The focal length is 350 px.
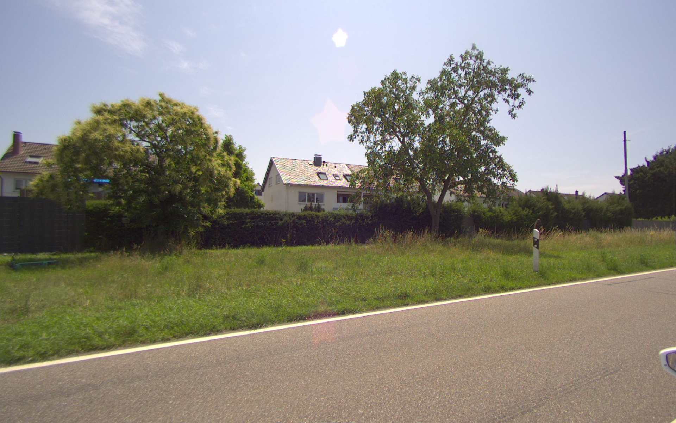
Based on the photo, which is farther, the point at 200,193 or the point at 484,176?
the point at 484,176

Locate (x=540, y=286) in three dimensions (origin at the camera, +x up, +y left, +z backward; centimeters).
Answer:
(-154, -445, -770)

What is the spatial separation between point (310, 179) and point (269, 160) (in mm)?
8362

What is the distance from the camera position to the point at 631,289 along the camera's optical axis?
7.55 metres

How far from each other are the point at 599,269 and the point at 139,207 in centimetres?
1550

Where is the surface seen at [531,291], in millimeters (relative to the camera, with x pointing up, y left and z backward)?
(-1530, -3918, -7121)

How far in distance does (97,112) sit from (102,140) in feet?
5.81

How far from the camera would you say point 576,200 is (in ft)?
104

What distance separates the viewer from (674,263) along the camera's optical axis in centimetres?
1193

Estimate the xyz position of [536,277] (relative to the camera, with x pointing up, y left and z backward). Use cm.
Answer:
(-147, -475, -842)

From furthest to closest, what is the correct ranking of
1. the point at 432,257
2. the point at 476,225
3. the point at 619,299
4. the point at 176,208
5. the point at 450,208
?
the point at 476,225 → the point at 450,208 → the point at 176,208 → the point at 432,257 → the point at 619,299

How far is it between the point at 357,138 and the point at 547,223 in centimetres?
1833

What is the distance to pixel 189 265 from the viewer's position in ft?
27.6

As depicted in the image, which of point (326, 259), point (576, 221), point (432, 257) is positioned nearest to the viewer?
point (326, 259)

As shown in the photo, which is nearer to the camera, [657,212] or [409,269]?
[409,269]

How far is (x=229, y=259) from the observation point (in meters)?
8.96

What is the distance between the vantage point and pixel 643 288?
764 centimetres

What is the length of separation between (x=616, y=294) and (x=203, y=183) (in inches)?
484

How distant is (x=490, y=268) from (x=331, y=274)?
173 inches

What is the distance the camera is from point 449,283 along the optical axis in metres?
7.15

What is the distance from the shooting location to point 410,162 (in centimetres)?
1938

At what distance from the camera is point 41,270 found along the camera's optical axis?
760cm

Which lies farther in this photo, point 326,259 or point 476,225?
point 476,225
